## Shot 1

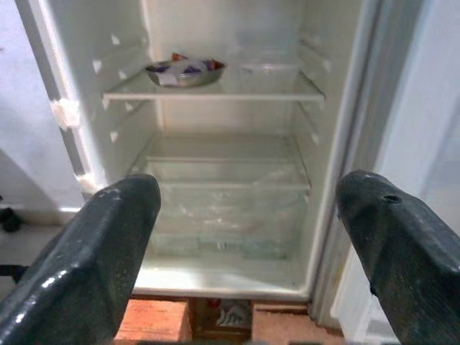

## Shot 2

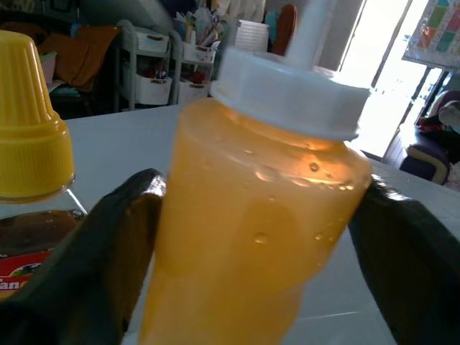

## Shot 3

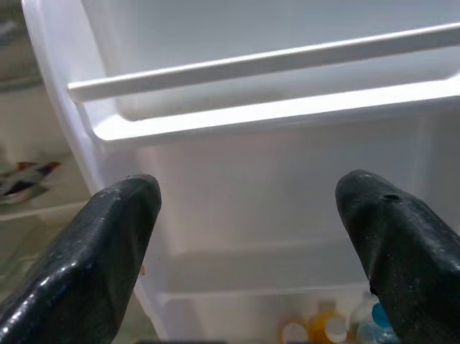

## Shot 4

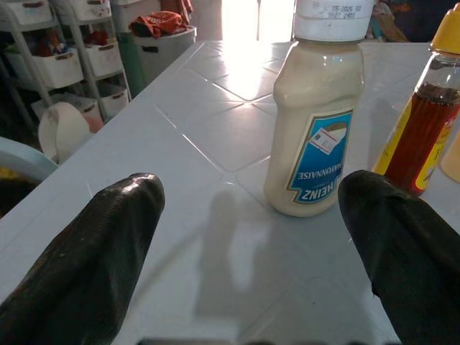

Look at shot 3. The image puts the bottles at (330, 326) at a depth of 42.6 cm.
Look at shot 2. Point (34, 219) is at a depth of 11.1 cm.
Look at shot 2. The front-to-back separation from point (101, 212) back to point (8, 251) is 4.8 cm.
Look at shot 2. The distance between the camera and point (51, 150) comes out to 10.2 cm.
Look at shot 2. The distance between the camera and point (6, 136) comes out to 9.4 cm.
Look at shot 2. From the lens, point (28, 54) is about 9.1 cm away.
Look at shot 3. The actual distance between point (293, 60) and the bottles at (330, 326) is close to 39.8 cm.
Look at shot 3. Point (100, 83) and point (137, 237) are 15.7 cm apart.
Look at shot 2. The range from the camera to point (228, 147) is 6.2 cm.
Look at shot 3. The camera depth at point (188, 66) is 19.1 cm.
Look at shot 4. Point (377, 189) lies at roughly 8.0 cm from the camera.
